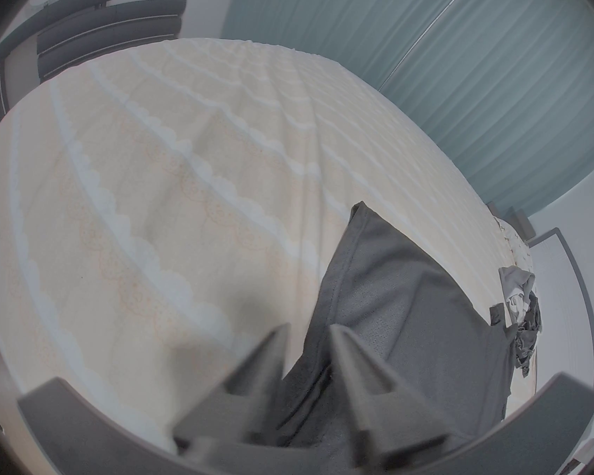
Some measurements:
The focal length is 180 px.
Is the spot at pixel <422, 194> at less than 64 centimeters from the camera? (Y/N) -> Y
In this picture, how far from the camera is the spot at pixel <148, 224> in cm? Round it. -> 10 centimeters
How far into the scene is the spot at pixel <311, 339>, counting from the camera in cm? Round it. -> 11 centimeters
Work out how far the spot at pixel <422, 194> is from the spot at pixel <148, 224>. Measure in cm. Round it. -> 40 centimeters
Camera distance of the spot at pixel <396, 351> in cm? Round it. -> 12 centimeters
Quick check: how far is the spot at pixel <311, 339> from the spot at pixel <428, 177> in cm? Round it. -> 48 centimeters
